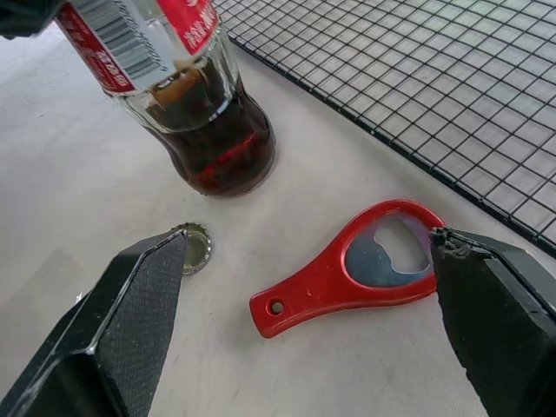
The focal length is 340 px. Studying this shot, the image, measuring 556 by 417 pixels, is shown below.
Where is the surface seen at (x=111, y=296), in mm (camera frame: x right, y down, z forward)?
(-30, 17, 63)

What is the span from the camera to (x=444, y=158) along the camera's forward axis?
0.16 metres

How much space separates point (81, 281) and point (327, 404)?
136mm

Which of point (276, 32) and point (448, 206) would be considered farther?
point (276, 32)

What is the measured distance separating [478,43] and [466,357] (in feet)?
0.60

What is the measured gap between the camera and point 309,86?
0.20m

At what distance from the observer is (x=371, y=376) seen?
12.2cm

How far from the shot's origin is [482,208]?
148 mm

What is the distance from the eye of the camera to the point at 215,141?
0.512 ft

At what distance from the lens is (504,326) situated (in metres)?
0.07

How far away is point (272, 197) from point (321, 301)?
58mm

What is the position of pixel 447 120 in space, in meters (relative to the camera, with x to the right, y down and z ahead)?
(0.087, -0.043, 0.171)

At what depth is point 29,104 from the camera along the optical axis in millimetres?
276

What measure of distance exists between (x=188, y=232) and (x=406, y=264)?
0.10 m

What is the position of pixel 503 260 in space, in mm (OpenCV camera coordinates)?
(48, 11, 71)

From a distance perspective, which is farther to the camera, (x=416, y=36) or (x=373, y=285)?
(x=416, y=36)

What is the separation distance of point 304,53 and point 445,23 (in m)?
0.09

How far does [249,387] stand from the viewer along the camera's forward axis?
5.16 inches

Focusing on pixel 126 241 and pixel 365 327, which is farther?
pixel 126 241

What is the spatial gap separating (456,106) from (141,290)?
0.17 m

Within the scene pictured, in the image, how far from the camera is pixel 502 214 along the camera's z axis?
14.4 centimetres
